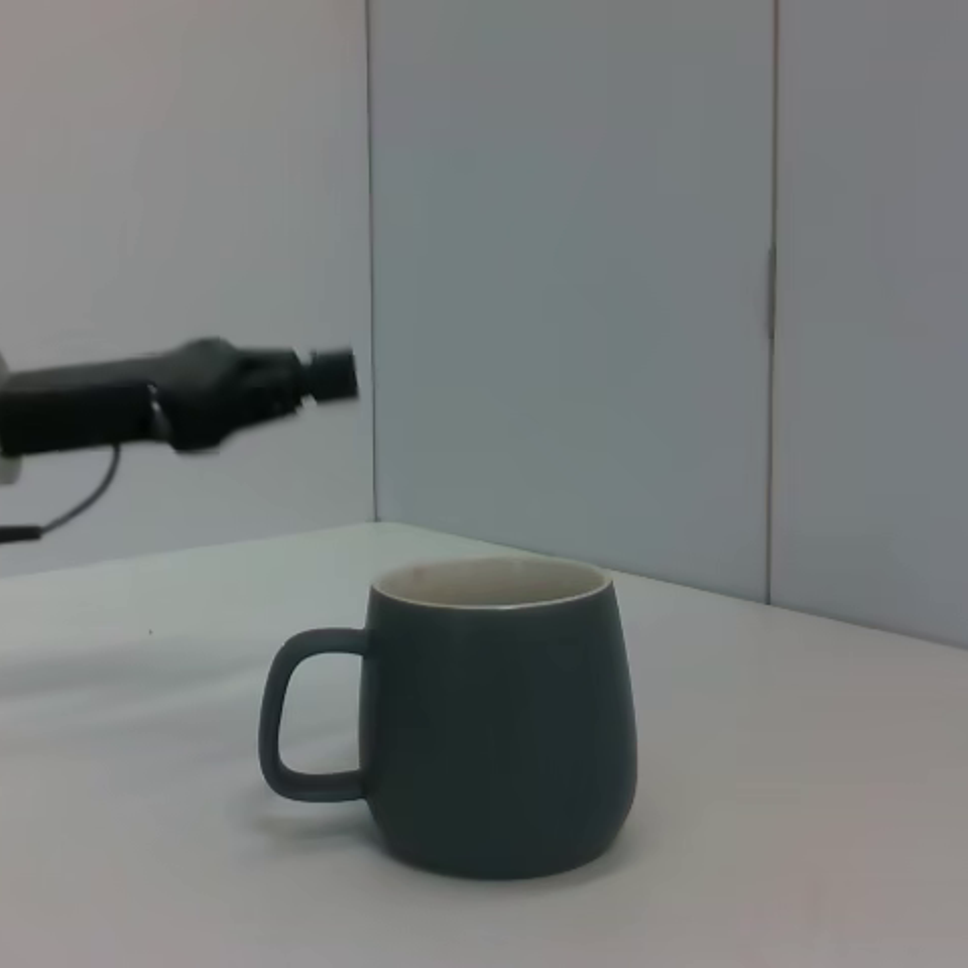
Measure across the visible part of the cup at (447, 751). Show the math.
Physical span ~ 11.2 cm
Endpoints: (440, 564), (452, 874)
Span in the image = sqrt((452 - 440)**2 + (874 - 564)**2) = 310 px
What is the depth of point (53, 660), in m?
0.65
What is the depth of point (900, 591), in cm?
65.1
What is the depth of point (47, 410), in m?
0.51
